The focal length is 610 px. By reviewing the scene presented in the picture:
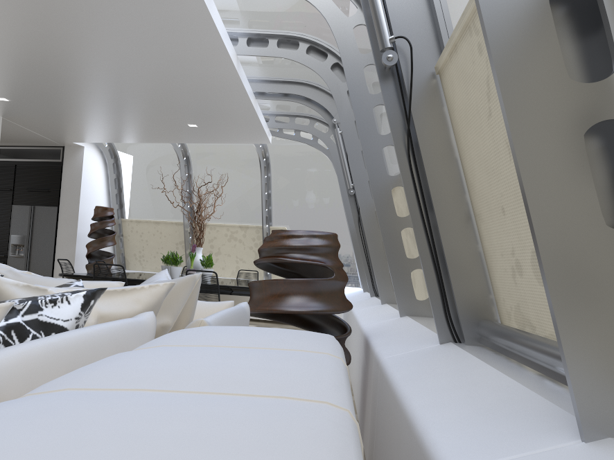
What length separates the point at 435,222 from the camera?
9.01 ft

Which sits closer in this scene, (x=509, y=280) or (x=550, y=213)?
(x=550, y=213)

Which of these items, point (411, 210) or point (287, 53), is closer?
point (411, 210)

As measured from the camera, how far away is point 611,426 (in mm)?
1171

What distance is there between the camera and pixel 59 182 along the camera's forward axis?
11024 millimetres

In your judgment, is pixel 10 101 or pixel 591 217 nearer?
pixel 591 217

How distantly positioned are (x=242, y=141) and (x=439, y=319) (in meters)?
7.23

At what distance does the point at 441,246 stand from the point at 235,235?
8788 millimetres

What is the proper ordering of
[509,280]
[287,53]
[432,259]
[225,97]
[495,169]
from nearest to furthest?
[495,169] < [509,280] < [432,259] < [287,53] < [225,97]

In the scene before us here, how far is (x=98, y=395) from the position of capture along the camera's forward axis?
0.74 metres

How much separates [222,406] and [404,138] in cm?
223

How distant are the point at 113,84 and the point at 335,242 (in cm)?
433

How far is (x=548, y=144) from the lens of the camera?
121 cm

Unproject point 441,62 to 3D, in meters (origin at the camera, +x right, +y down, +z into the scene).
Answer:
(0.55, -0.69, 2.53)

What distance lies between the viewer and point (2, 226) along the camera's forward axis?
37.1 ft

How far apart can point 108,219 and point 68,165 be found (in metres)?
1.45

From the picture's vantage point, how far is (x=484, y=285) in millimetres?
2637

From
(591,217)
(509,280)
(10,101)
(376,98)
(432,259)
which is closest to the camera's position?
(591,217)

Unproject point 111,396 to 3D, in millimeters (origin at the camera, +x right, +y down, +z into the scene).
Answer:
(-233, 198, 724)

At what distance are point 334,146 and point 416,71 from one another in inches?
249

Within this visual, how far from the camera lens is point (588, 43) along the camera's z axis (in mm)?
1304

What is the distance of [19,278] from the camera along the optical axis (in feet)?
7.85

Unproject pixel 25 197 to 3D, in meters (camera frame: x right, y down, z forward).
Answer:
(-5.15, -0.59, 11.22)
